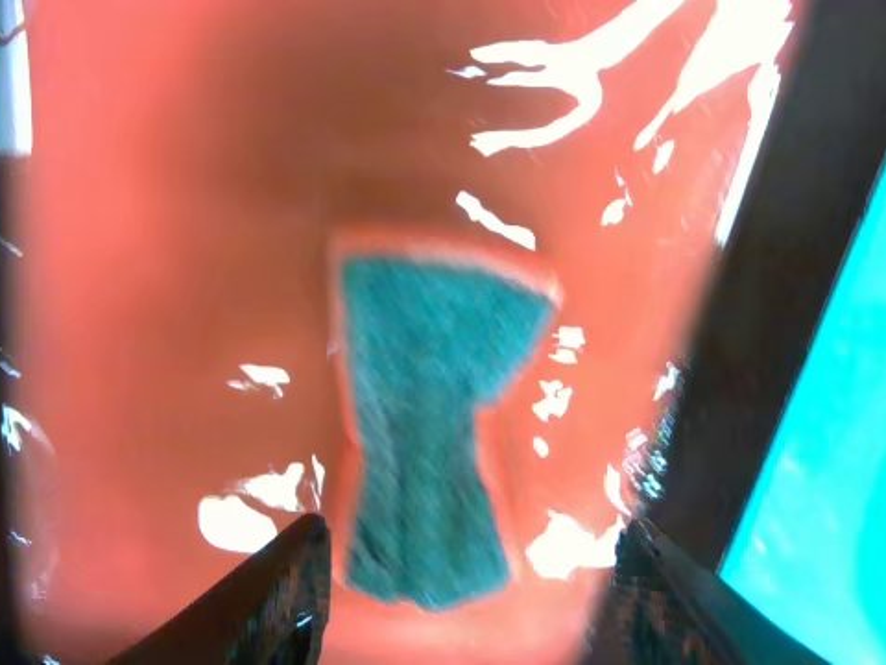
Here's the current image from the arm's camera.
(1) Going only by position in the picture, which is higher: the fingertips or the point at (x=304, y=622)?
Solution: the fingertips
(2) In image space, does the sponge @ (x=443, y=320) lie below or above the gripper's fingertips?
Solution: above
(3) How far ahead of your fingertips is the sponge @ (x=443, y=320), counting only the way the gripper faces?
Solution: ~4.7 cm
